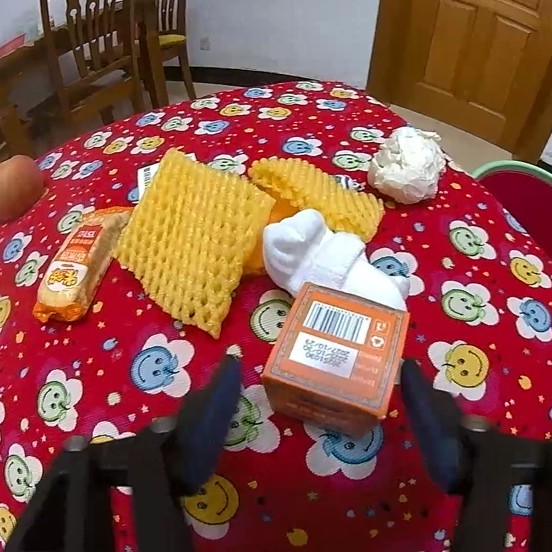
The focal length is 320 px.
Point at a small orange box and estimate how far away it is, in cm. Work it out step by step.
Pixel: (331, 367)
Edges: (276, 341), (395, 379)
Span in pixels = sqrt((395 - 276)^2 + (379 - 341)^2) = 125 px
Actual span: about 4.3 cm
Depth = focal length * actual span / span in pixels = 320 * 4.3 / 125 = 11.0 cm
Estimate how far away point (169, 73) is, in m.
1.776
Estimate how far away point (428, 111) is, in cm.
159.9
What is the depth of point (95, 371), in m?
0.141
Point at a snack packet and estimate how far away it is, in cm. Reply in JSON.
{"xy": [74, 274], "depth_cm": 15.6}
